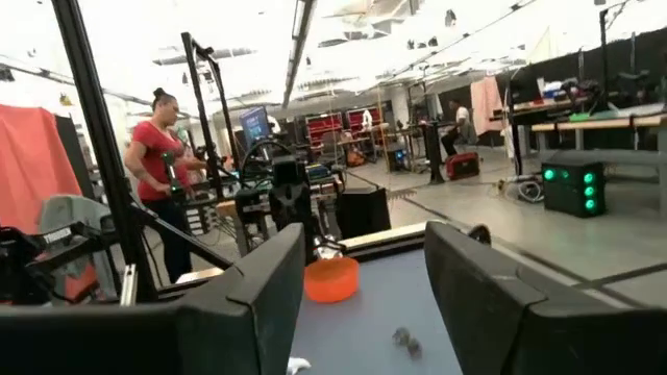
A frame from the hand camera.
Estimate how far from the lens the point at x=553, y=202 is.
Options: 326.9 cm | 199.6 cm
326.9 cm
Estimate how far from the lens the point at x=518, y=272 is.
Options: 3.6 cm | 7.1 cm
7.1 cm
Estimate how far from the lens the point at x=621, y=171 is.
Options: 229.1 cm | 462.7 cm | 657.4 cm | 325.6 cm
325.6 cm
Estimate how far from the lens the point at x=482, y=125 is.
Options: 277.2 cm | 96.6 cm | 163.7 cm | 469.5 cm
469.5 cm
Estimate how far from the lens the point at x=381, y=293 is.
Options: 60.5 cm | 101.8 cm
60.5 cm
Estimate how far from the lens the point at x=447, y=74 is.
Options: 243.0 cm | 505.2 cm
505.2 cm
